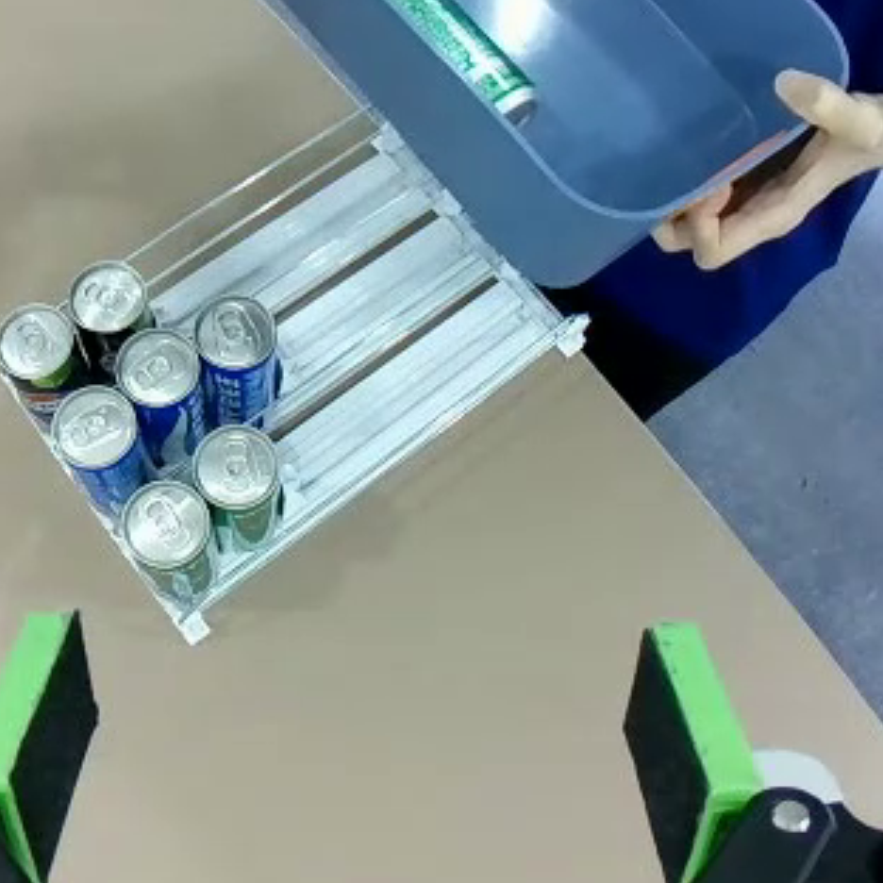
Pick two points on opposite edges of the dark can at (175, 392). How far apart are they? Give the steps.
True size ~ 4.1 cm
Edge pixels: (136, 408), (199, 383)
Size in pixels = sqrt((199 - 136)**2 + (408 - 383)**2) = 68 px
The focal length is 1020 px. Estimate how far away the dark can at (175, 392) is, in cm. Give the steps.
Depth = focal length * true size / size in pixels = 1020 * 4.1 / 68 = 61.5 cm
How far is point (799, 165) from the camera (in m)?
0.47
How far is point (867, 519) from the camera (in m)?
1.73
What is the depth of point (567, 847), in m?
0.65
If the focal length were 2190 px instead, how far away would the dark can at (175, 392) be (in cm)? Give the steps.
Depth = focal length * true size / size in pixels = 2190 * 4.1 / 68 = 132.0 cm
